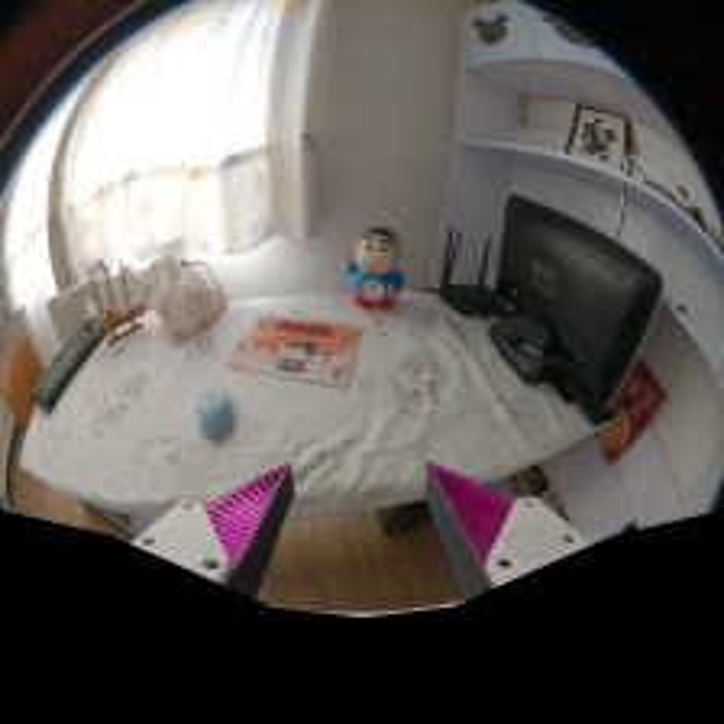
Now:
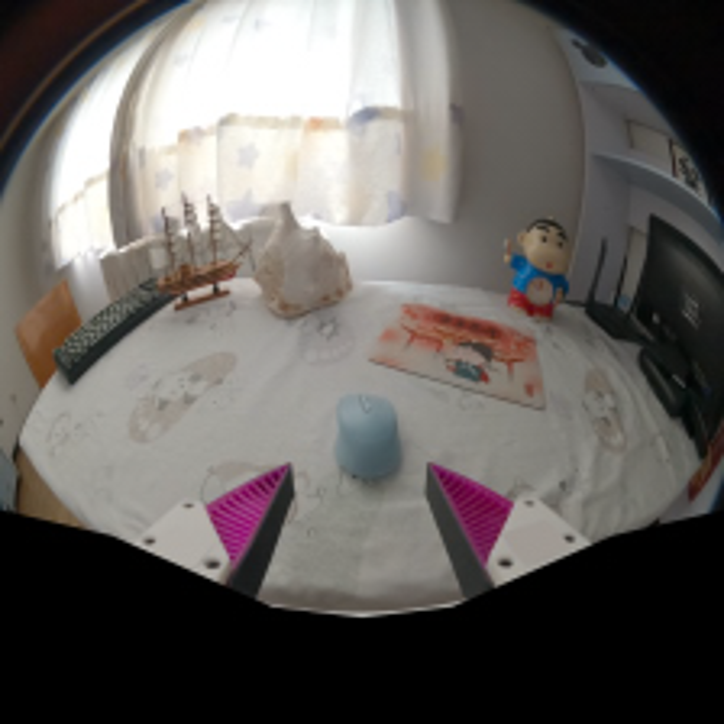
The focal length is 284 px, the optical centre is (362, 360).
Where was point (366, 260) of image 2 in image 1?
[245, 280]
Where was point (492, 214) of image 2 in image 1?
[350, 222]
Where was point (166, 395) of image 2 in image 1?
[111, 407]
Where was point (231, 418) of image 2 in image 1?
[147, 414]
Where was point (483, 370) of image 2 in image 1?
[303, 363]
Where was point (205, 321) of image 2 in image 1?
[128, 351]
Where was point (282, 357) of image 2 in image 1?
[174, 371]
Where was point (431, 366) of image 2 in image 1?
[265, 365]
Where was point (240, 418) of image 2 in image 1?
[152, 413]
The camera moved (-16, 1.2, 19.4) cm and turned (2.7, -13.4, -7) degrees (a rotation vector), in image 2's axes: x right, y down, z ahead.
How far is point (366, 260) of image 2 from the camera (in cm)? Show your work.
Match in image 1: (245, 280)
Lens distortion: too large to triangulate
Estimated depth ≈ 80.9 cm
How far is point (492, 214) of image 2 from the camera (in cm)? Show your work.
Match in image 1: (350, 222)
Lens distortion: too large to triangulate
Estimated depth ≈ 68.2 cm
